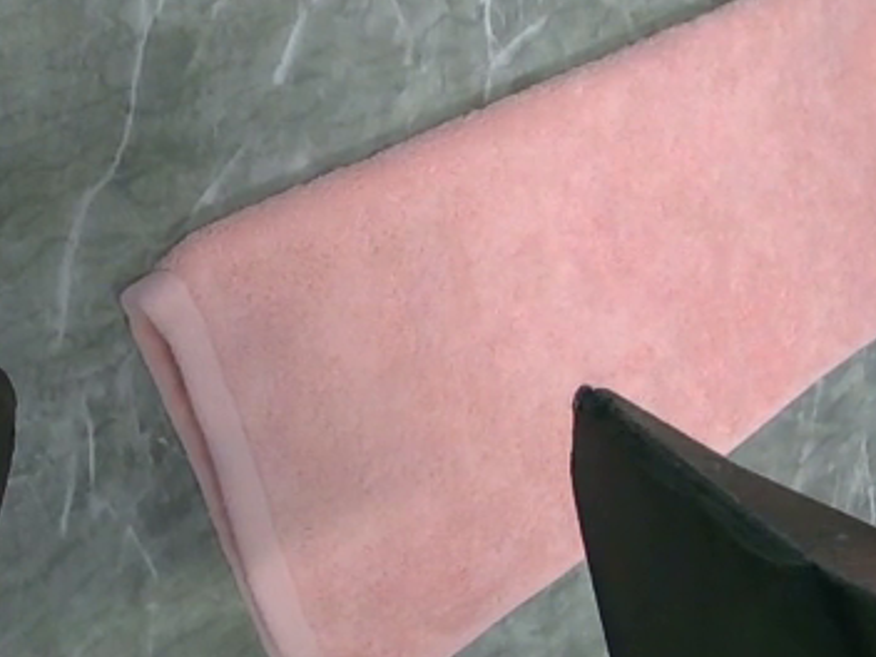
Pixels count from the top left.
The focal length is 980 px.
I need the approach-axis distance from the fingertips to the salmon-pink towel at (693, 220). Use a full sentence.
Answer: The approach-axis offset between the TCP and the salmon-pink towel is 18.1 centimetres.
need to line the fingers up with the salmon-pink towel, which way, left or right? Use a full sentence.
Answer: To grasp the salmon-pink towel, the jaws have to slide right.
